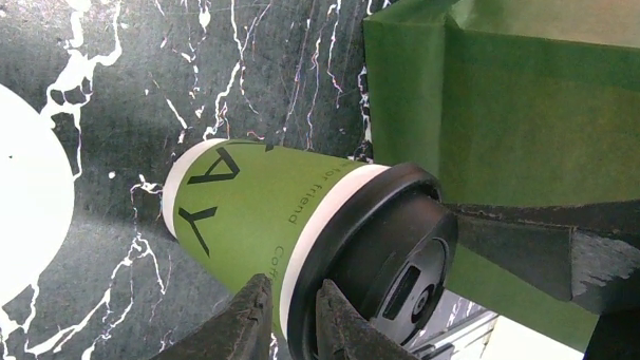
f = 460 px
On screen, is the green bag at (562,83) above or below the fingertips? Above.
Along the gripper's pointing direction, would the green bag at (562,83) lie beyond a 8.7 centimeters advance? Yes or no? Yes.
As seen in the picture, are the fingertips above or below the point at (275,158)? Below.
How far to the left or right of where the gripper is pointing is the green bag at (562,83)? 13.0 centimeters right.
